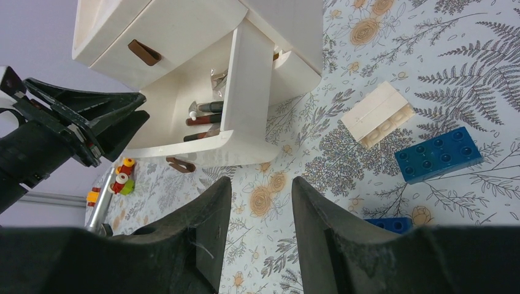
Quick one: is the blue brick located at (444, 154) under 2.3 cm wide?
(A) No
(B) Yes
A
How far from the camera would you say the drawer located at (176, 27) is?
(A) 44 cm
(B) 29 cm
B
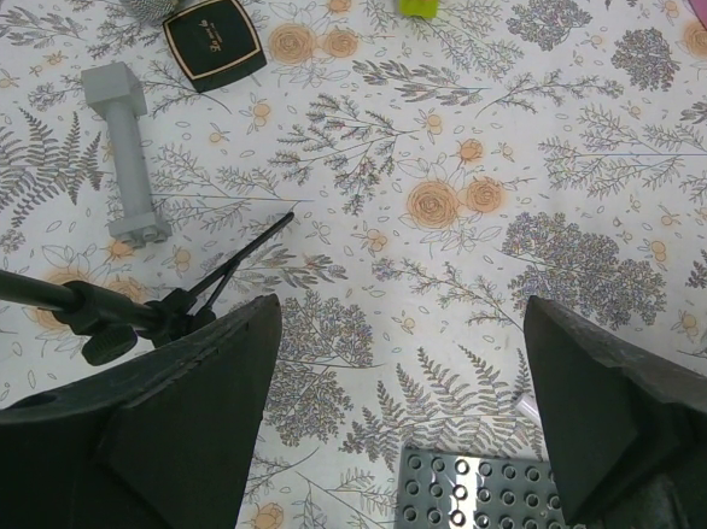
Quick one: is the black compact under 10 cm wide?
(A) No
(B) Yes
B
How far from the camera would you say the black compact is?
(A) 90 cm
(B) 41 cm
B
